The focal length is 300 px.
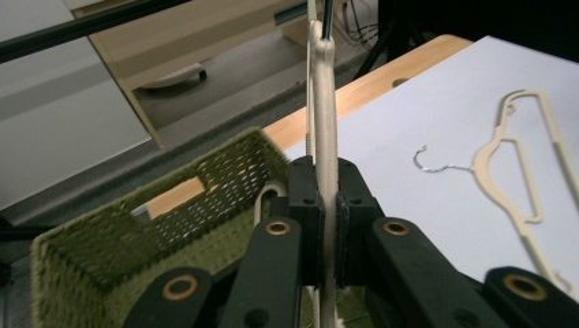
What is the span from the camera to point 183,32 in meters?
1.30

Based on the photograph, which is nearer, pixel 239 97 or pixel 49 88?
pixel 49 88

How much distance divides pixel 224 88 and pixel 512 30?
1406 mm

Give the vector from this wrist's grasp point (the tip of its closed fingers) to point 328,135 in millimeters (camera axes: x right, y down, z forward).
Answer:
(2, -16, -27)

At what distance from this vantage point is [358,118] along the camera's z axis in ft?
1.77

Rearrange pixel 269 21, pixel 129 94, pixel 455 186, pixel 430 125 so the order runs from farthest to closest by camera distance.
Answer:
pixel 269 21
pixel 129 94
pixel 430 125
pixel 455 186

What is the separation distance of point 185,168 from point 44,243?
15.1cm

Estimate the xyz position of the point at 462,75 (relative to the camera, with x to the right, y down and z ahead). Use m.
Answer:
(0.341, -0.175, 0.583)

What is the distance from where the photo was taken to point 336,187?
0.09 metres

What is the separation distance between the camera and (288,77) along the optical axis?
5.856ft

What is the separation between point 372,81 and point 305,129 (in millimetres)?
203

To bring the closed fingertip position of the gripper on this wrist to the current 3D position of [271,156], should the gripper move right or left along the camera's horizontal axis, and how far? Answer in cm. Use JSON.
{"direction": "left", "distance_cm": 3.3}

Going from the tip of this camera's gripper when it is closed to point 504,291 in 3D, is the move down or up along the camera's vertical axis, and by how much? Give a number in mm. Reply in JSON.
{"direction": "down", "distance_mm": 17}

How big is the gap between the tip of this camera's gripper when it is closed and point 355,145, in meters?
0.39

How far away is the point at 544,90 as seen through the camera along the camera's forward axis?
0.52 m

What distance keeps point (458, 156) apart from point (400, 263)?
455 mm

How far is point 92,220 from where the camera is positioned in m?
0.31

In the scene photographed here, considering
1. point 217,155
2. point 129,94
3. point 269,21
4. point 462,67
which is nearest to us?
point 217,155

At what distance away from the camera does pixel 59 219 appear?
50.35 inches

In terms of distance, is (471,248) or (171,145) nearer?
(471,248)

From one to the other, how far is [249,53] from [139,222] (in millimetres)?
1914

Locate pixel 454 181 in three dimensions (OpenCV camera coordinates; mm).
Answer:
(234, 24, 421)

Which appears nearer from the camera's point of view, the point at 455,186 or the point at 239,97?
the point at 455,186

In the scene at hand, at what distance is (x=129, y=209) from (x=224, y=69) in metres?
1.79

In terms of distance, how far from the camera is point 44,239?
291 millimetres

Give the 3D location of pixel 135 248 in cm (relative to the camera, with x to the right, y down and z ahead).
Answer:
(-18.8, 10.2, 35.9)

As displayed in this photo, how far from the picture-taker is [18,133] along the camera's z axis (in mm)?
1125
